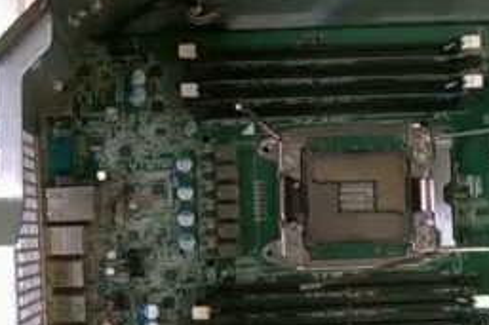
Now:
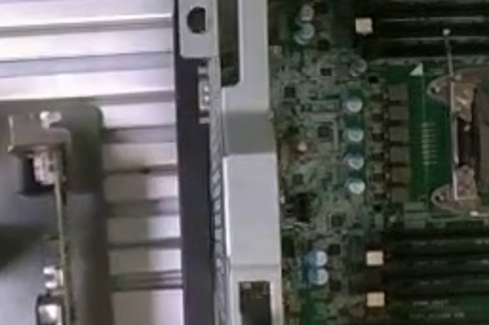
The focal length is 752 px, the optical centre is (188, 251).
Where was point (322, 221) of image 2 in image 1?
[157, 275]
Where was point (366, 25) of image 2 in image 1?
[192, 90]
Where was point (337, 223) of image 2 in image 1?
[171, 277]
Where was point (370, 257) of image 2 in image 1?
[195, 312]
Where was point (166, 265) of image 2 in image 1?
hidden
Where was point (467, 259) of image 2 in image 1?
[296, 312]
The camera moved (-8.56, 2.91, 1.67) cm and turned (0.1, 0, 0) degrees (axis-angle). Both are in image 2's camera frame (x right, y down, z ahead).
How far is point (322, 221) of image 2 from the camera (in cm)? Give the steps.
In image 1: (157, 275)
Lens distortion: small
With the camera's turn undone = (157, 275) rotated by (-0.1, 0, 0) degrees = (157, 276)
Parallax in x = 157 - 322 = -165 px
Pixels from centre = 157 - 188 = -31 px
Depth = (focal length * move right - pixels from centre * move ahead) / parallax = (752 * (-8.56) - (-31) * 1.67) / (-165) = (-6437.12 - (-51.77)) / (-165) = -6385.35 / (-165) = 38.7 cm
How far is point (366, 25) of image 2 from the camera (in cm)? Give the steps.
In image 1: (192, 90)
Lens distortion: small
With the camera's turn undone = (192, 90) rotated by (-0.1, 0, 0) degrees = (192, 91)
Parallax in x = 192 - 366 = -174 px
Pixels from centre = 192 - 188 = 4 px
Depth = (focal length * move right - pixels from centre * move ahead) / parallax = (752 * (-8.56) - 4 * 1.67) / (-174) = (-6437.12 - 6.68) / (-174) = -6443.8 / (-174) = 37.0 cm
